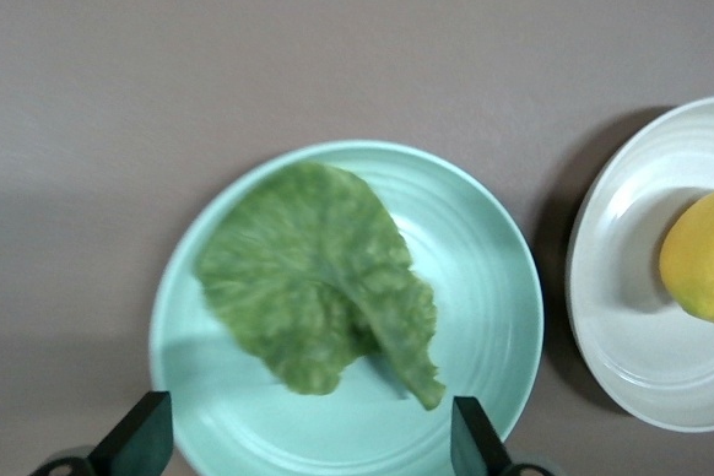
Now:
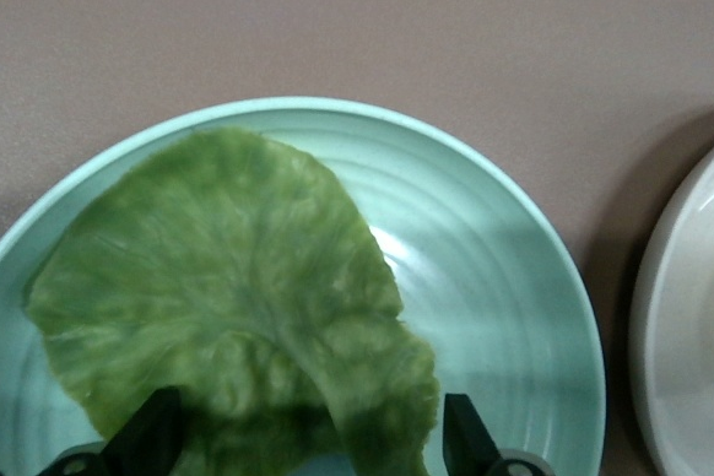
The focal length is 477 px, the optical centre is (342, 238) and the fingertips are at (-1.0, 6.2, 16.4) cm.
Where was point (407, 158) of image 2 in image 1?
[412, 170]
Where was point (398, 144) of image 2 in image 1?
[405, 162]
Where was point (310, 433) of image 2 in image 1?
[359, 340]
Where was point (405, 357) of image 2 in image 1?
[415, 293]
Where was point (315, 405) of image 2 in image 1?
[361, 323]
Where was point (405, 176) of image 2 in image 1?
[411, 179]
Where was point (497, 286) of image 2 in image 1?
[473, 246]
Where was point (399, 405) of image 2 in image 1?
[412, 322]
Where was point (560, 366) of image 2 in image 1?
[514, 294]
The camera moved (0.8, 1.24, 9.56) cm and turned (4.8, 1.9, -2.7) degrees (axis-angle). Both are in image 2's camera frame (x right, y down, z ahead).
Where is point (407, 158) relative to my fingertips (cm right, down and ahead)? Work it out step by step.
In image 1: (412, 170)
Lens distortion: small
With the camera's turn undone = (412, 170) rotated by (-4.8, -1.9, 2.7) degrees = (398, 214)
Parallax in y = 214 - 158 = 56 px
Pixels from centre = 214 - 238 = -24 px
Depth = (focal length * move down - pixels from centre * move ahead) / parallax = (477 * 1.24 - (-24) * 9.56) / 56 = (591.48 - (-229.44)) / 56 = 820.92 / 56 = 14.7 cm
Right of the camera = (x - centre x) * depth / focal length = (407 - 342) * 14.7 / 477 = 2.0 cm
Down from the camera = (y - centre y) * depth / focal length = (158 - 238) * 14.7 / 477 = -2.5 cm
Offset = (right, down, depth) - fingertips = (2.0, -2.5, 14.7) - (-1.0, 6.2, 16.4) = (3.0, -8.7, -1.7) cm
Would the fingertips close on that exact spot? no
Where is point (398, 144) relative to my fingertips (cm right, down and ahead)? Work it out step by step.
In image 1: (405, 162)
Lens distortion: small
With the camera's turn undone = (405, 162) rotated by (-4.8, -1.9, 2.7) degrees = (391, 205)
Parallax in y = 205 - 144 = 61 px
Pixels from centre = 205 - 238 = -33 px
Depth = (focal length * move down - pixels from centre * move ahead) / parallax = (477 * 1.24 - (-33) * 9.56) / 61 = (591.48 - (-315.48)) / 61 = 906.96 / 61 = 14.9 cm
Right of the camera = (x - centre x) * depth / focal length = (398 - 342) * 14.9 / 477 = 1.7 cm
Down from the camera = (y - centre y) * depth / focal length = (144 - 238) * 14.9 / 477 = -2.9 cm
Offset = (right, down, depth) - fingertips = (1.7, -2.9, 14.9) - (-1.0, 6.2, 16.4) = (2.7, -9.1, -1.5) cm
Would the fingertips close on that exact spot? no
